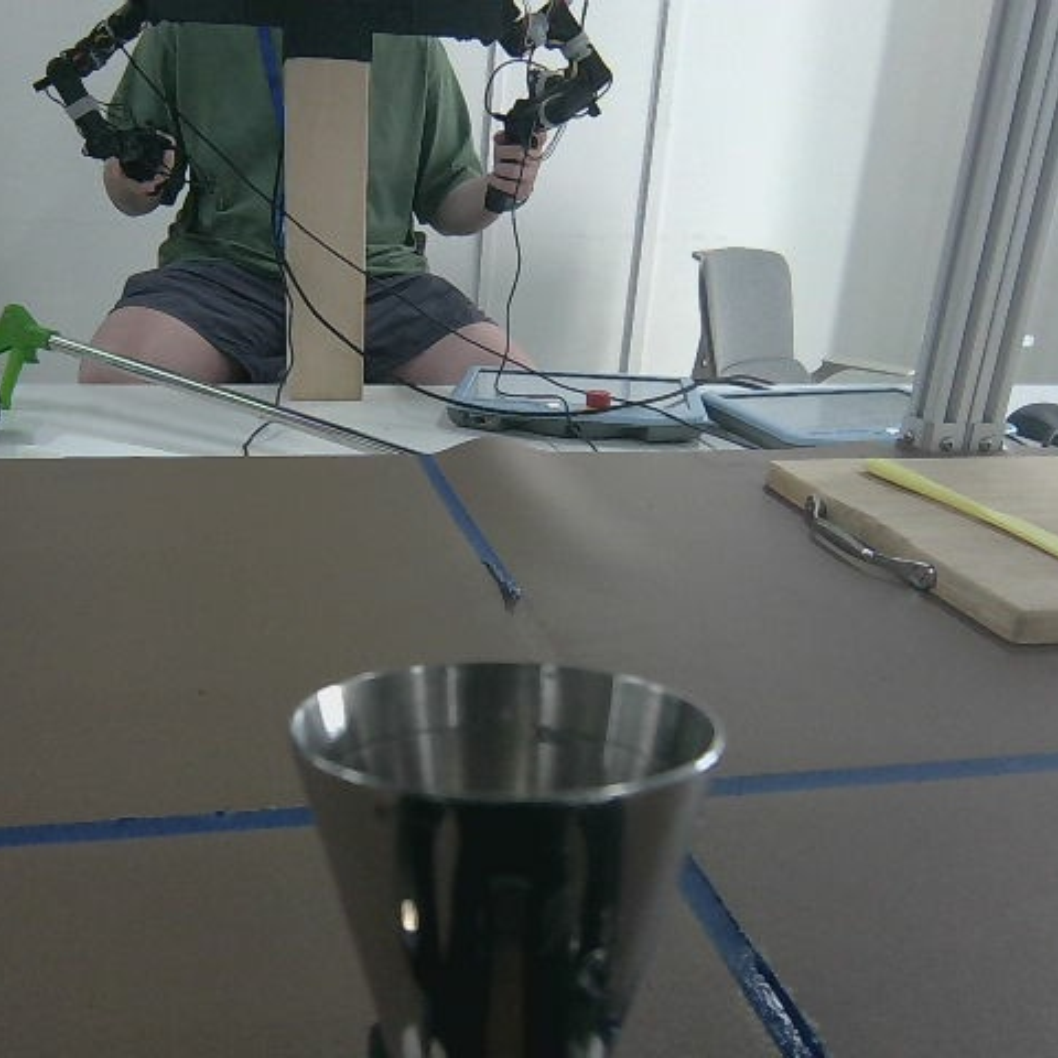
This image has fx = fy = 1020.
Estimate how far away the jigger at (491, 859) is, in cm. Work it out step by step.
Real size ≈ 5.8 cm
Opposite edges: (327, 859), (682, 859)
Apparent size = 682 - 327 = 355 px
Distance = focal length × real size / apparent size = 1020 × 5.8 / 355 = 16.7 cm
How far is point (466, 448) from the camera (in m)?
0.72
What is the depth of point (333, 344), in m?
1.27
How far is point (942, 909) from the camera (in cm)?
29.1
